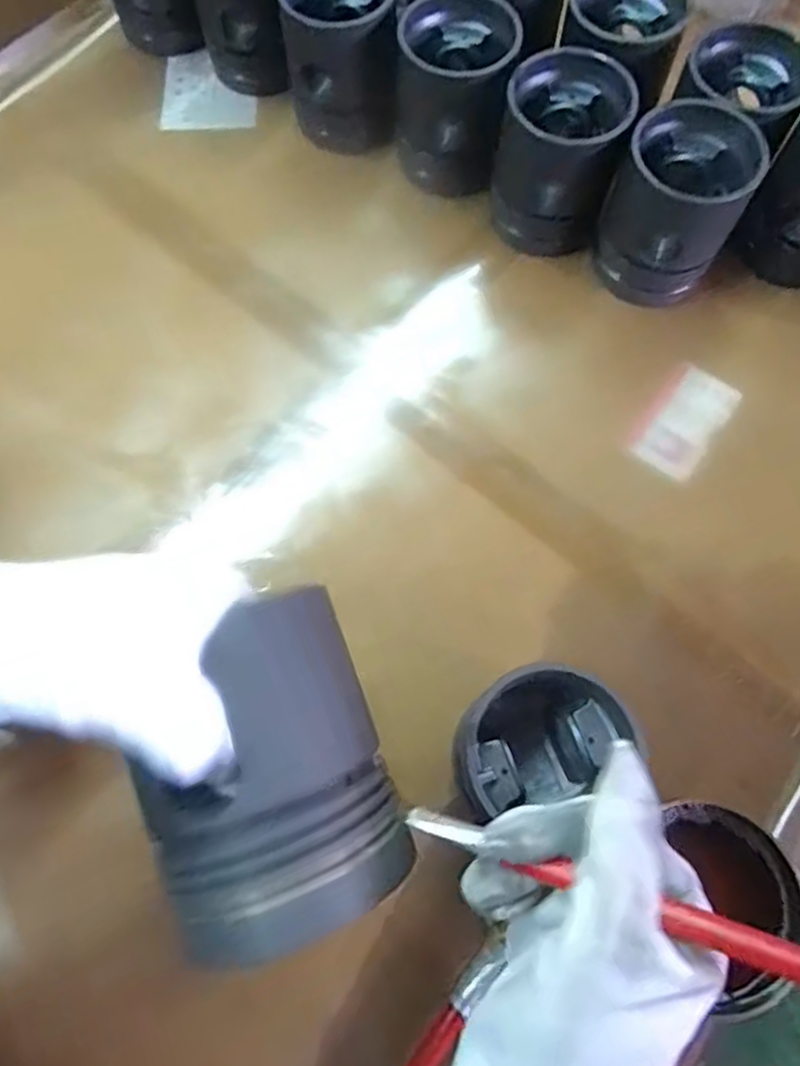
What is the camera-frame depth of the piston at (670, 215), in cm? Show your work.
Edge pixels: (731, 106), (617, 296)
Physical size across the view ≈ 16.8 cm
Size in the image = √((731 − 617)² + (296 − 106)²) = 222 px
Focal length ≈ 690 px
Distance from the camera = focal length × physical size / size in the image = 690 × 16.8 / 222 = 52.2 cm
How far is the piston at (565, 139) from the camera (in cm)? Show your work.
Edge pixels: (582, 49), (542, 257)
Physical size across the view ≈ 16.6 cm
Size in the image = √((582 − 542)² + (257 − 49)²) = 212 px
Distance from the camera = focal length × physical size / size in the image = 690 × 16.6 / 212 = 54.0 cm
